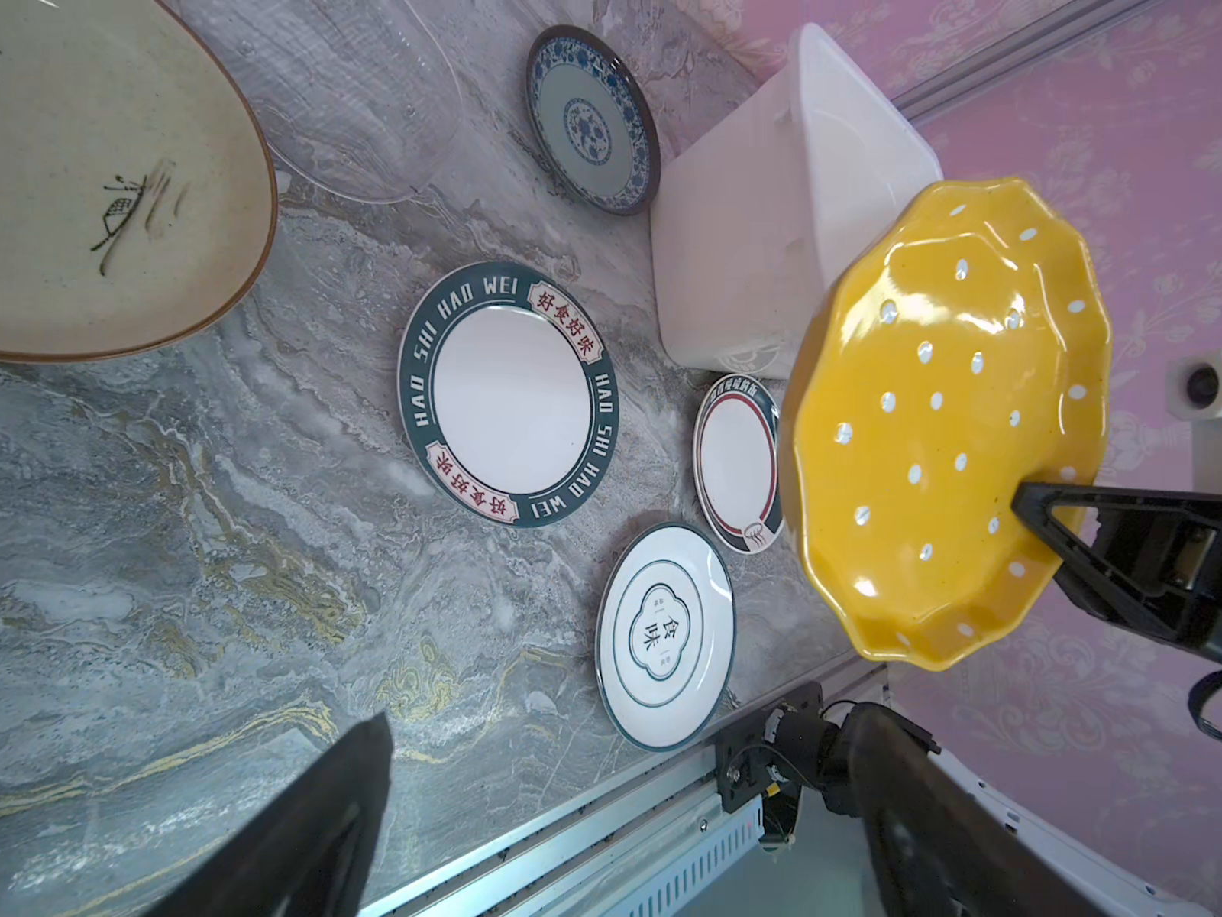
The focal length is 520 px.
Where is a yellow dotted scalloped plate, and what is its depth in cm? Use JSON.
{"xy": [945, 399], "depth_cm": 23.3}
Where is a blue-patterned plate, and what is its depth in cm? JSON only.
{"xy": [583, 97], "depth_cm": 46.2}
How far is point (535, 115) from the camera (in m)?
0.411
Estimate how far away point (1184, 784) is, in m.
0.560
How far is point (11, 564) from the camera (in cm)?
21.8
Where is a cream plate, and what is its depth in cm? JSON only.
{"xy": [664, 622], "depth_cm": 46.6}
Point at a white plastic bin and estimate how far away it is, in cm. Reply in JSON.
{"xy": [792, 186], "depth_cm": 37.2}
